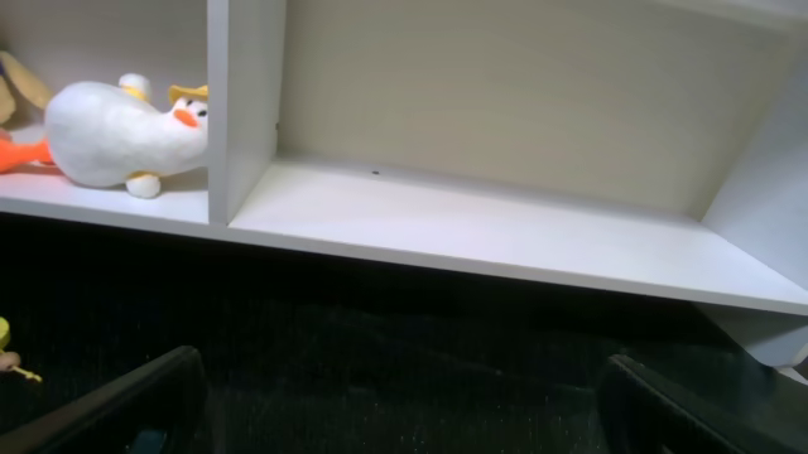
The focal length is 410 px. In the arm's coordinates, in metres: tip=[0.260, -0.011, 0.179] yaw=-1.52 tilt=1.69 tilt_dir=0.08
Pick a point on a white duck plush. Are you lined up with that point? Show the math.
White duck plush: pixel (119, 144)
Going straight down, the gripper lands: below the image
Offset right in the image ≈ -0.203 m
Offset up in the image ≈ 0.185 m
Image right, in the arm's axes = (cos(yaw), sin(yaw)) = (cos(-1.52), sin(-1.52)) = (0.051, -0.999)
Image up, in the arm's axes = (-sin(yaw), cos(yaw)) = (0.999, 0.051)
Move = offset right × image right + offset up × image up = -0.203 × (0.051, -0.999) + 0.185 × (0.999, 0.051) = (0.174, 0.212) m
New position = tip + move = (0.260, -0.011) + (0.174, 0.212) = (0.434, 0.201) m
Length of the move = √(0.174² + 0.212²) = 0.274 m
Lined up (within 0.02 m)? 0.274 ≥ 0.02, so no
